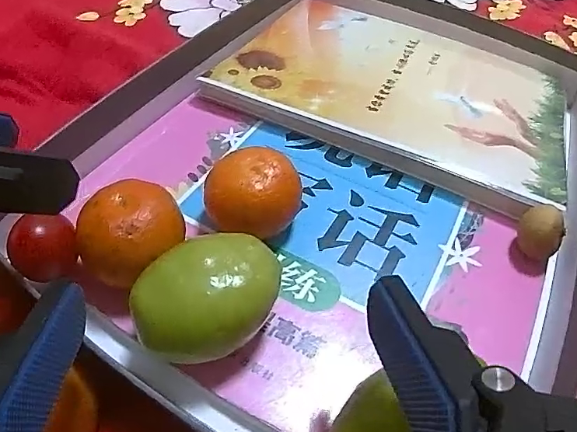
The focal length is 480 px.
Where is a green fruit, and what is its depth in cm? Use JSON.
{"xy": [206, 295], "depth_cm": 14.0}
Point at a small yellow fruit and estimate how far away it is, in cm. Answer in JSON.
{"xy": [539, 232], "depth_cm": 16.8}
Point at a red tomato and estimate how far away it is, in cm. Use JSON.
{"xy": [42, 253], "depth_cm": 16.4}
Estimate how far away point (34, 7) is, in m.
0.359
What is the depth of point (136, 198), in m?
0.169
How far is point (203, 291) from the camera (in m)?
0.140
